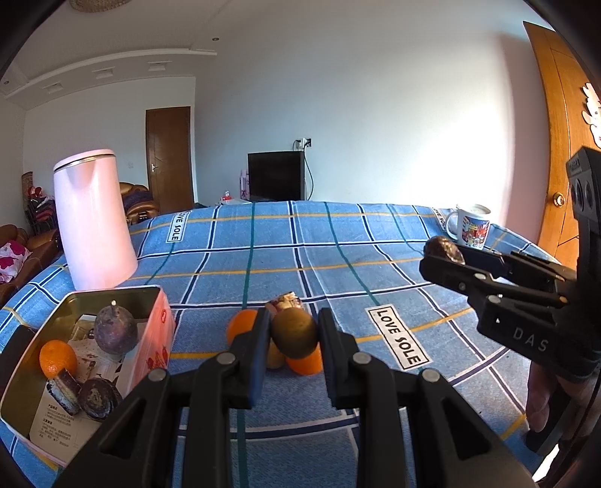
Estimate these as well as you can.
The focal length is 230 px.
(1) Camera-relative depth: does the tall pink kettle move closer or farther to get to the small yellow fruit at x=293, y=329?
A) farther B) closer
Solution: B
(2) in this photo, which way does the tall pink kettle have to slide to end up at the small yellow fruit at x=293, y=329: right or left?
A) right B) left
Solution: A
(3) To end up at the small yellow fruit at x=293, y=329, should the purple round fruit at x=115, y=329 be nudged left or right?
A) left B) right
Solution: B
